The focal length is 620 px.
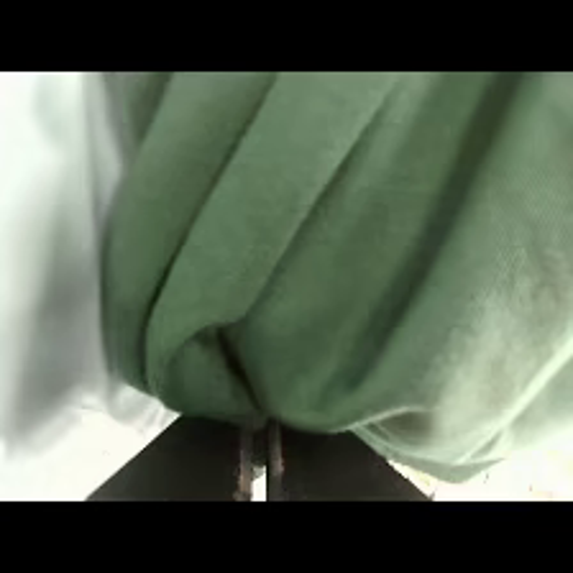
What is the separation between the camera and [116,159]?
0.369ft

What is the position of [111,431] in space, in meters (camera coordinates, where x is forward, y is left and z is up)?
(0.148, 0.038, -0.033)

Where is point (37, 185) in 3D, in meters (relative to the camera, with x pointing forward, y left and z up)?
(0.100, 0.038, 0.018)

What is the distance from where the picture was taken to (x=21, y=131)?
0.309 ft

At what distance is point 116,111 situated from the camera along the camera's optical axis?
108mm

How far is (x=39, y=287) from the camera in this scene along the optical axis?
0.110 meters

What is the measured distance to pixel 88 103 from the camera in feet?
0.336

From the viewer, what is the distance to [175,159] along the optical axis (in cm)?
11.3

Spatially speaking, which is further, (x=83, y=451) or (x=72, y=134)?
(x=83, y=451)

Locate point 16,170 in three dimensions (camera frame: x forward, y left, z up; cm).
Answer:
(9.6, 3.9, 2.0)

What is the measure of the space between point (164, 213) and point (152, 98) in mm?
21

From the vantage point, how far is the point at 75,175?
0.106 m

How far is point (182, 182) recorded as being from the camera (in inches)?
4.50

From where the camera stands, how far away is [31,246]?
10.5 cm

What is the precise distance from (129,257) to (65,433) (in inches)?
1.73

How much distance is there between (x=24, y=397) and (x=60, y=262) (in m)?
0.028

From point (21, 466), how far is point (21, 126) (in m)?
0.070

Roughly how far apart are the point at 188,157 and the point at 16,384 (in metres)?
0.053

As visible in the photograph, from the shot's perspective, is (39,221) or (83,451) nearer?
(39,221)
